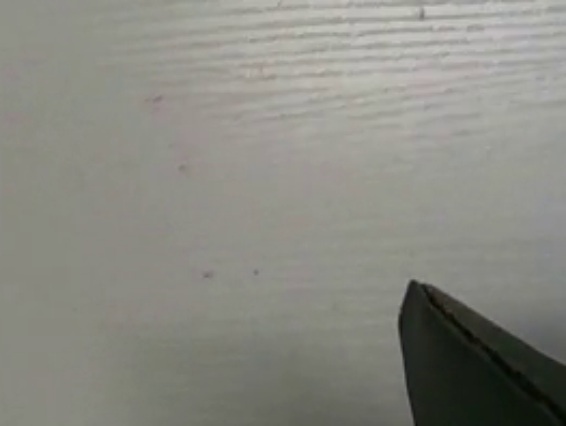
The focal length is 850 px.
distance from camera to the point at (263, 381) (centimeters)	23.4
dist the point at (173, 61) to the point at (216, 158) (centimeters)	3.1
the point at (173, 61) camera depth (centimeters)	23.8
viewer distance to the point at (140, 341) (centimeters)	24.4
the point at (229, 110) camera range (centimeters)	23.4
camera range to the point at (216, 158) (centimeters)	23.6
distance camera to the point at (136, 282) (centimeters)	24.4
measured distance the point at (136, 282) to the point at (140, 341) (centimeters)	1.7
